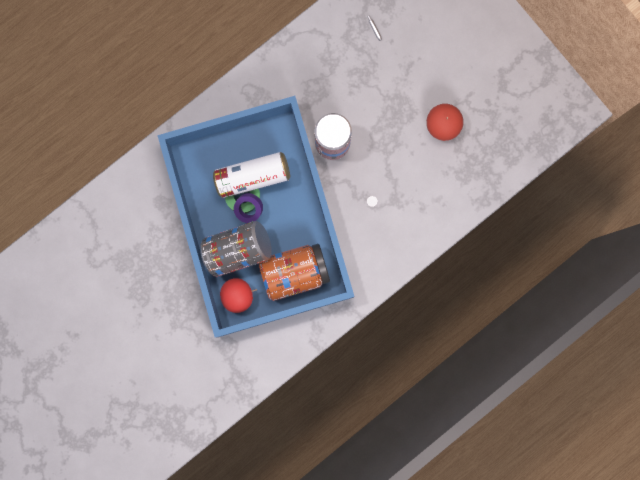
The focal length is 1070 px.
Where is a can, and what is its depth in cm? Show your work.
Pixel: (332, 136)
Opposite edges: (315, 136), (350, 136)
Apparent span = 350 - 315 = 35 px
Actual span ≈ 6.2 cm
Depth = focal length · actual span / apparent span = 1070 · 6.2 / 35 = 189.5 cm
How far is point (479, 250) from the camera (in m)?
2.80
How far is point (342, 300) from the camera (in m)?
1.95
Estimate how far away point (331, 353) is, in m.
2.78
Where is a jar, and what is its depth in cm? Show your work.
Pixel: (294, 271)
Opposite edges: (263, 280), (324, 262)
Apparent span = √((324 - 263)² + (280 - 262)²) = 64 px
Actual span ≈ 11.4 cm
Depth = focal length · actual span / apparent span = 1070 · 11.4 / 64 = 190.6 cm
